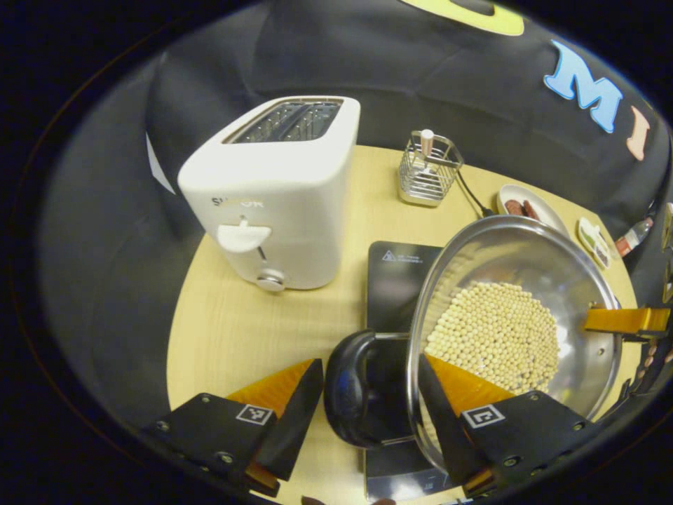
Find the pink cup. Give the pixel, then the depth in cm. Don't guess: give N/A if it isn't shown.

N/A

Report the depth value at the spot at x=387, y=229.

approximately 27.2 centimeters

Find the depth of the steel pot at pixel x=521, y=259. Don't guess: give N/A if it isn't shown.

approximately 17.9 centimeters

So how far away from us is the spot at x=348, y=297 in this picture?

approximately 21.6 centimeters

